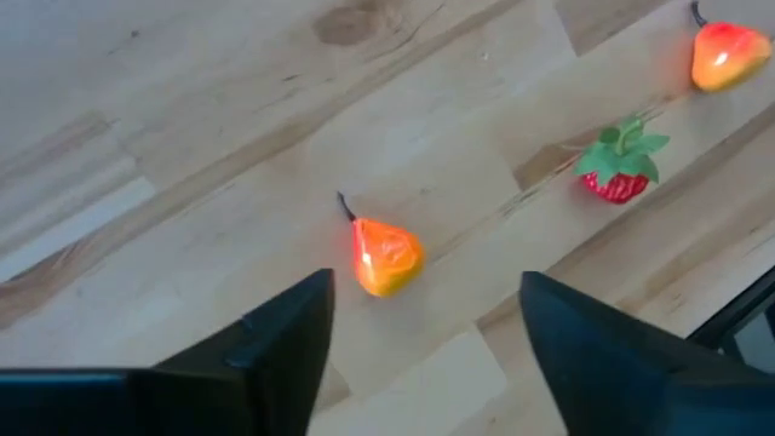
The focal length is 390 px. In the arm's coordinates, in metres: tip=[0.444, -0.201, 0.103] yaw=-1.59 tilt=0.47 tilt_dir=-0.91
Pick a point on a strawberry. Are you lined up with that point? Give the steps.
Strawberry: pixel (618, 170)
Going straight down, the gripper lands at: (363, 258)
Error right in the picture ~ 0.123 m
Error up in the picture ~ 0.038 m
Picture right, in the arm's axes = (cos(yaw), sin(yaw)) = (cos(-1.59), sin(-1.59)) = (-0.019, -1.000)
Picture up, in the arm's axes = (-sin(yaw), cos(yaw)) = (1.000, -0.019)
Move = error right * picture right + error up * picture up = 0.123 * (-0.019, -1.000) + 0.038 * (1.000, -0.019) = (0.036, -0.124) m
Target = tip + move = (0.444, -0.201) + (0.036, -0.124) = (0.480, -0.325) m
Length of the move = sqrt(0.036**2 + (-0.124)**2) = 0.129 m
Lined up (within 0.02 m)? 0.129 >= 0.02, so no
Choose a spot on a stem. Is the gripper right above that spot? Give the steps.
Stem: pixel (346, 210)
Going straight down, the gripper lands at: (363, 258)
Error right in the picture ~ 0.000 m
Error up in the picture ~ 0.020 m
Picture right, in the arm's axes = (cos(yaw), sin(yaw)) = (cos(-1.59), sin(-1.59)) = (-0.019, -1.000)
Picture up, in the arm's axes = (-sin(yaw), cos(yaw)) = (1.000, -0.019)
Move = error right * picture right + error up * picture up = 0.000 * (-0.019, -1.000) + 0.020 * (1.000, -0.019) = (0.020, 0.000) m
Target = tip + move = (0.444, -0.201) + (0.020, 0.000) = (0.464, -0.201) m
Length of the move = sqrt(0.020**2 + 0.000**2) = 0.02000 m
Lined up (within 0.02 m)? 0.02000 >= 0.02, so no
